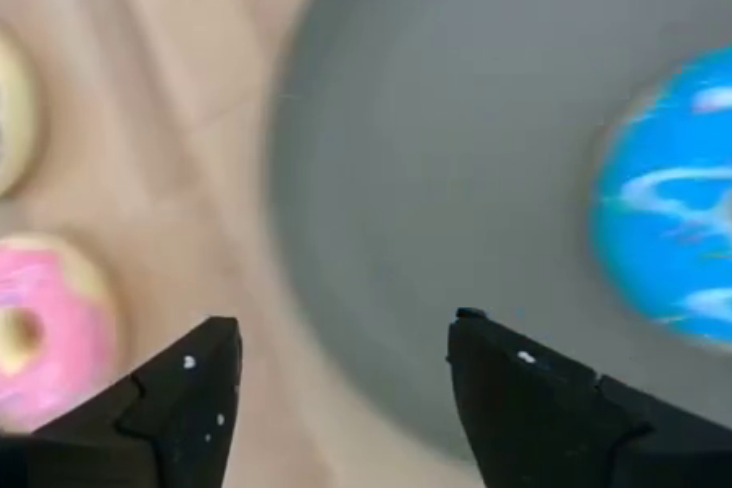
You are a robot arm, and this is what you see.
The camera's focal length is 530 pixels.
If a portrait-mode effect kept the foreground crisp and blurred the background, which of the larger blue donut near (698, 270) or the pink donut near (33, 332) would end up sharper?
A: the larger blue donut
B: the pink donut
A
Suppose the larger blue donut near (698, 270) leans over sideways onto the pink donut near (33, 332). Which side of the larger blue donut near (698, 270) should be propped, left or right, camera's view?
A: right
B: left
B
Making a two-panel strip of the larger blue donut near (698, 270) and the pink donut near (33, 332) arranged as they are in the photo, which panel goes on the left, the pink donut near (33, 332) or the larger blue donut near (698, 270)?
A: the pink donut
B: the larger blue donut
A
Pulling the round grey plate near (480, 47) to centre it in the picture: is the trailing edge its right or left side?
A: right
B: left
A
